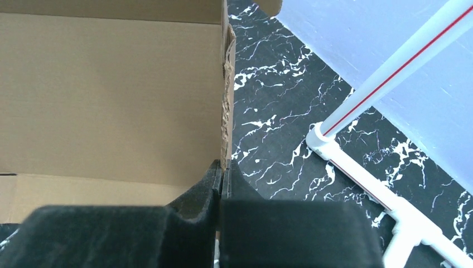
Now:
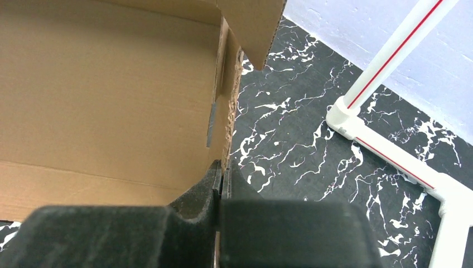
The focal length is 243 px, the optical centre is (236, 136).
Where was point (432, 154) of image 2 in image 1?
[400, 175]
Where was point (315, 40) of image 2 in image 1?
[310, 52]
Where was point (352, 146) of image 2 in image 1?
[327, 165]
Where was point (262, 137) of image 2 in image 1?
[245, 154]
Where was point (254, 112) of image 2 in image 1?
[240, 129]
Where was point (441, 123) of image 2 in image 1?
[417, 144]
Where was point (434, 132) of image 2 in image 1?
[408, 153]
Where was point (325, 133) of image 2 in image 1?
[303, 152]
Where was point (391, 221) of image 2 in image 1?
hidden
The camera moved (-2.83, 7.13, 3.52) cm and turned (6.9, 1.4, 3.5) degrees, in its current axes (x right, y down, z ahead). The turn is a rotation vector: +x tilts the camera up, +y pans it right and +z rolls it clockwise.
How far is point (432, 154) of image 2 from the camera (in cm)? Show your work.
Same point in image 1: (400, 175)
Lens distortion: small
Corrected for the turn = (400, 175) rotated by (-6.9, -1.4, -3.5) degrees = (398, 195)
Disparity in y = 195 - 154 = 41 px
Pixels from centre = 195 - 136 = 59 px
Depth = (focal length * move down - pixels from centre * move ahead) / disparity = (243 * 7.13 - 59 * 3.52) / 41 = (1732.59 - 207.68) / 41 = 1524.91 / 41 = 37.2 cm
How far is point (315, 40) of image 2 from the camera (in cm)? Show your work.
Same point in image 1: (310, 52)
Lens distortion: small
Corrected for the turn = (310, 52) rotated by (-6.9, -1.4, -3.5) degrees = (297, 80)
Disparity in y = 80 - 40 = 40 px
Pixels from centre = 80 - 136 = -56 px
Depth = (focal length * move down - pixels from centre * move ahead) / disparity = (243 * 7.13 - (-56) * 3.52) / 40 = (1732.59 - (-197.12)) / 40 = 1929.71 / 40 = 48.2 cm
